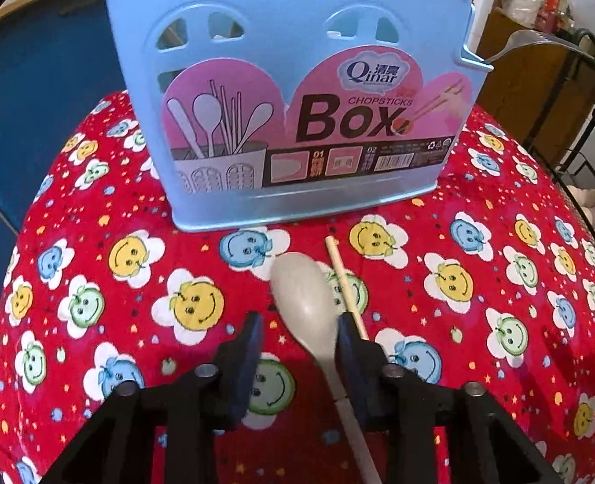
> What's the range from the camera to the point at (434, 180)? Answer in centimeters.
18.1 centimeters.
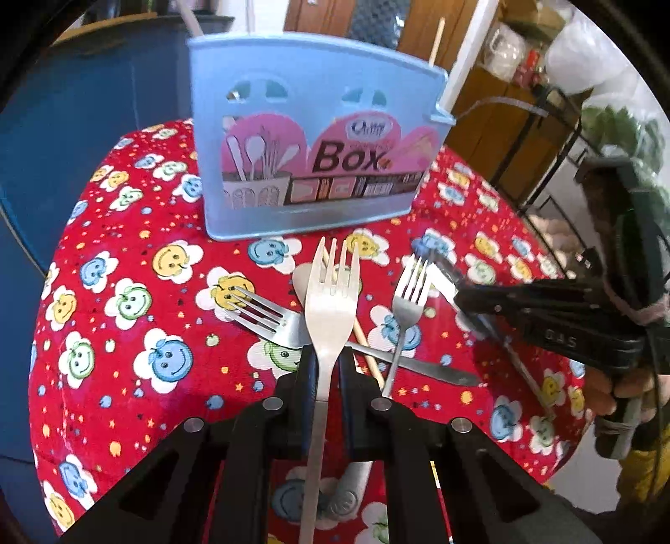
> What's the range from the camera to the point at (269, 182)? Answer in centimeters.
15.1 centimeters.
